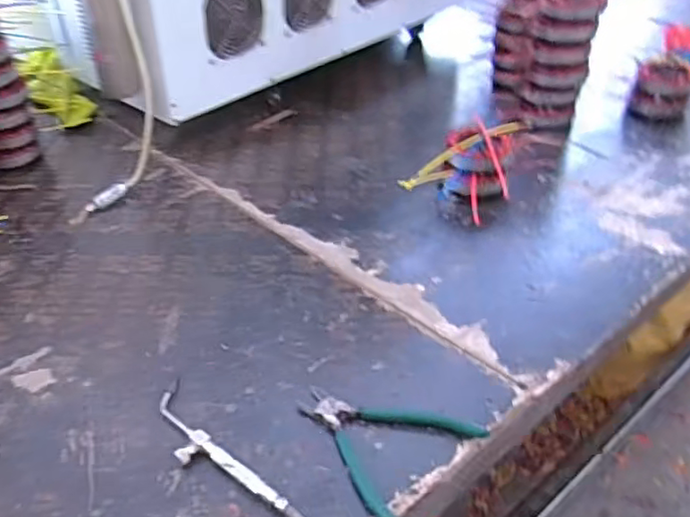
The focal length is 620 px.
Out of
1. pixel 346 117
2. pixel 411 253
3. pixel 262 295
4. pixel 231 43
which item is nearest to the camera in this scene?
pixel 262 295

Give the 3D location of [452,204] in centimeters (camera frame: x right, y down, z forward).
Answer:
(13.1, -7.0, 83.8)

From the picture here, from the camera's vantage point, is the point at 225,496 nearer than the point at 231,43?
Yes

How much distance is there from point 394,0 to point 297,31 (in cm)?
25.8

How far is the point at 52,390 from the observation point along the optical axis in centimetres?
55.2

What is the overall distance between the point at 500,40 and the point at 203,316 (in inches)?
29.11

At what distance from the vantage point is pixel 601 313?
66.7cm

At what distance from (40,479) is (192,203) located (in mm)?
430

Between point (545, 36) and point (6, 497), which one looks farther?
point (545, 36)

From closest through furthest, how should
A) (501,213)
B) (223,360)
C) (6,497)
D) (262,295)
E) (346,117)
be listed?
(6,497) → (223,360) → (262,295) → (501,213) → (346,117)

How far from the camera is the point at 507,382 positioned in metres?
0.585

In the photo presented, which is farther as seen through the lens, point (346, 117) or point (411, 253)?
point (346, 117)

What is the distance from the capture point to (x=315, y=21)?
1054 mm

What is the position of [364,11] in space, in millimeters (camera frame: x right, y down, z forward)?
(25, -445, 1141)

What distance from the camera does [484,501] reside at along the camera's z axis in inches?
42.89

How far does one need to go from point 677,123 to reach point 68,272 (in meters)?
0.936

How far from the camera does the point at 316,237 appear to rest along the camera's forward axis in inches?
29.87

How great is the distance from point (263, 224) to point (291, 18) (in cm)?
41.5

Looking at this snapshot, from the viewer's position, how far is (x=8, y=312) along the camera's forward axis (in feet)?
2.092

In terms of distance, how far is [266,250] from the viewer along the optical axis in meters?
0.736

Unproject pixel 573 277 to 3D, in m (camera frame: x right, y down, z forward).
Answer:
(0.237, 0.021, 0.715)

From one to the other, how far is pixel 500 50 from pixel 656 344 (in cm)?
59.1

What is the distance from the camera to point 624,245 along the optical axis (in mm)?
767
